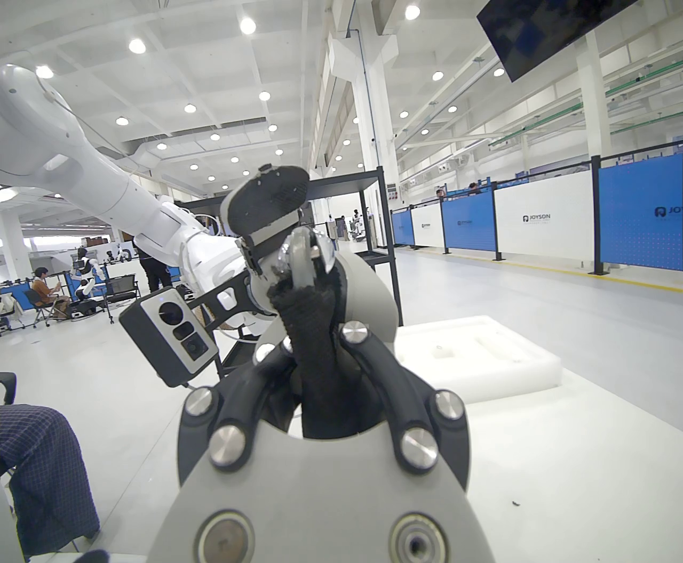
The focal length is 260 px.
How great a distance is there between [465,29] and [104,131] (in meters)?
6.343

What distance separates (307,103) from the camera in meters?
4.958

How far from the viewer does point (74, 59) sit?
3041 mm

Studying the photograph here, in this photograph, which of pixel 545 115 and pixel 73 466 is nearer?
pixel 73 466

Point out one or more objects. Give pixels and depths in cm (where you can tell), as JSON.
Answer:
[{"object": "bench", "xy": [586, 454], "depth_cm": 26.0}, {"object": "lock", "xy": [304, 264]}]

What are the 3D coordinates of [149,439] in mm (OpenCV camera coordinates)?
(-912, 830, 1254)

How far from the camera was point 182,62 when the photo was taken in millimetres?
3556

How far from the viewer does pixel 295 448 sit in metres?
0.060

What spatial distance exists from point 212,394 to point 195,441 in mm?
12

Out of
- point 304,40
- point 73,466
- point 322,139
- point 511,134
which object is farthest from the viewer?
point 322,139

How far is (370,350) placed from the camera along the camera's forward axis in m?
0.083

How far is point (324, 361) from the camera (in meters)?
0.089

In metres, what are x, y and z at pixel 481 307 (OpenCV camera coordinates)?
(1.311, 0.288, 2.189)

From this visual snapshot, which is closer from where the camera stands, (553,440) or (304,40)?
(553,440)

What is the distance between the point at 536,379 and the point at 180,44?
196.85 inches

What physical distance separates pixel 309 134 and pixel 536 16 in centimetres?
474.5

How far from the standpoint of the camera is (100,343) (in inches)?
111.55

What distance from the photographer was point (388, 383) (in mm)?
73
